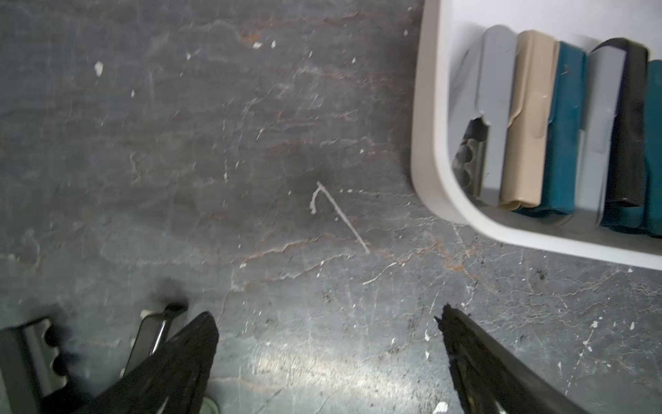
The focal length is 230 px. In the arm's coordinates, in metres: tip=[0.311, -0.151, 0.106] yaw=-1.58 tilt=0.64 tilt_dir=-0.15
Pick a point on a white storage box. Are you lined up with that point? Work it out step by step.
White storage box: pixel (582, 22)
Where the gripper would land, going straight down: (318, 285)
Gap right in the picture ≈ 0.261 m
Gap up in the picture ≈ 0.232 m
Picture right, in the arm's axes = (cos(yaw), sin(yaw)) = (cos(-1.58), sin(-1.58)) = (-0.009, -1.000)
Picture up, in the arm's axes = (-sin(yaw), cos(yaw)) = (1.000, -0.009)
Move = gap right × picture right + gap up × picture up = 0.261 × (-0.009, -1.000) + 0.232 × (1.000, -0.009) = (0.230, -0.263) m
Goal = tip + move = (0.311, -0.151) + (0.230, -0.263) = (0.541, -0.414) m
Distance to move = √(0.230² + (-0.263)²) = 0.349 m
Lined up (within 0.02 m)? 0.349 ≥ 0.02, so no
